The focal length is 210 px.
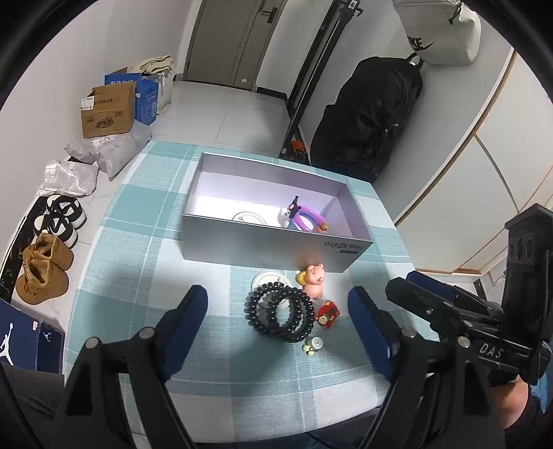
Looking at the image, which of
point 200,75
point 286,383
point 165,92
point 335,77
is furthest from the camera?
point 200,75

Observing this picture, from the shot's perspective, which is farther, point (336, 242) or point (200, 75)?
point (200, 75)

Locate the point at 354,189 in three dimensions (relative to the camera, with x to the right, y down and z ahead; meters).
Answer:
(0.151, -0.089, 0.386)

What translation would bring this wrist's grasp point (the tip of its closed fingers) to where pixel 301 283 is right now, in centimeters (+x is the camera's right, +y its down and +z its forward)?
(2.6, 1.5, 8.6)

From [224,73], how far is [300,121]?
4.322 ft

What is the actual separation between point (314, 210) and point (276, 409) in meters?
0.244

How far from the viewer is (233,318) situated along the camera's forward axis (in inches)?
6.88

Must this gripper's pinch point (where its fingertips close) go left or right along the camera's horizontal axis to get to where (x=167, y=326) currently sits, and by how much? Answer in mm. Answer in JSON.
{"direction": "left", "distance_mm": 45}

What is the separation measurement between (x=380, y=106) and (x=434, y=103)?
16.5cm

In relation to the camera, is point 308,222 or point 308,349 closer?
point 308,349

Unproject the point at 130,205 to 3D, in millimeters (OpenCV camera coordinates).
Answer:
(-171, -35, 205)

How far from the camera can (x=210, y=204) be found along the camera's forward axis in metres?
0.247

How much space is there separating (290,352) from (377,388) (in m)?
0.108

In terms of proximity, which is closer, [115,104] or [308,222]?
[308,222]

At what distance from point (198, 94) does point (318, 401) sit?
2179mm

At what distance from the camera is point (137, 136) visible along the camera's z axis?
79.4cm

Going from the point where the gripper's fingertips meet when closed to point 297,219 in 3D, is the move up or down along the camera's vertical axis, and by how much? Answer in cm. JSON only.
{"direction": "up", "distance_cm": 5.3}

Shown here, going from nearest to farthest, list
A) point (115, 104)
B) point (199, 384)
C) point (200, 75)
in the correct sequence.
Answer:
point (199, 384) → point (115, 104) → point (200, 75)

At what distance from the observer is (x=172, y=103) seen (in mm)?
1318

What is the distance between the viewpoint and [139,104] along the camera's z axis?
814 millimetres

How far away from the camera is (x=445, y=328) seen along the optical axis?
0.089 meters

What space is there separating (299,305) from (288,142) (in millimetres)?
1067

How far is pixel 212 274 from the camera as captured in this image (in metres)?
0.195

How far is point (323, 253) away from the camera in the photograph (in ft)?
0.679

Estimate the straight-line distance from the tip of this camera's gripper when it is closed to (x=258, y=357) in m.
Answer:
0.076

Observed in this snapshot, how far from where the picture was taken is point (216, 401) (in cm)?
12.3

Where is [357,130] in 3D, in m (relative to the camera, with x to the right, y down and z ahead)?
(0.209, -0.271, 0.471)
